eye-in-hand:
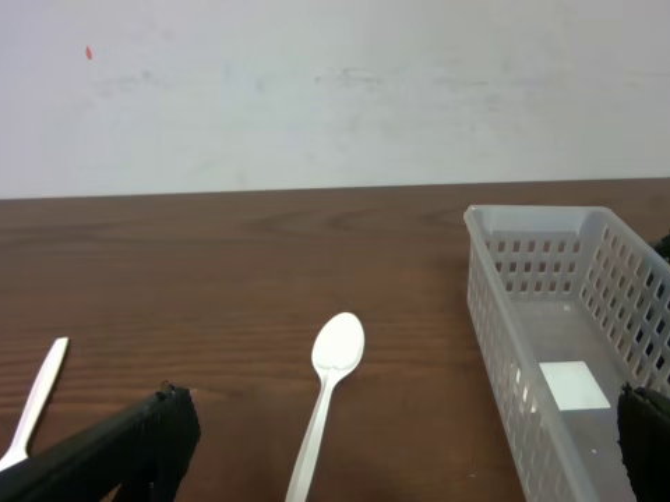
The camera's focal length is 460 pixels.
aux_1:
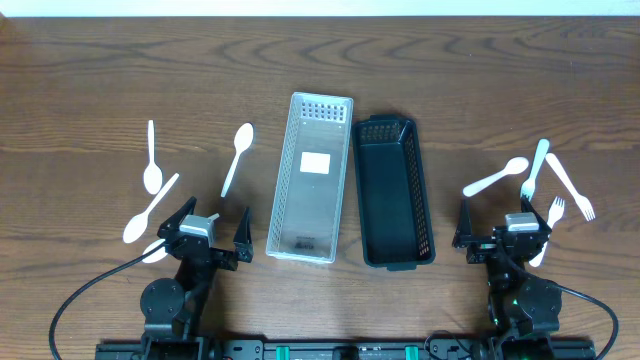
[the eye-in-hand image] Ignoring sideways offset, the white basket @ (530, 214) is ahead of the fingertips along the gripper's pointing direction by 27.9cm.
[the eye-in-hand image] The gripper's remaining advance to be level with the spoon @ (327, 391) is 16.9cm.
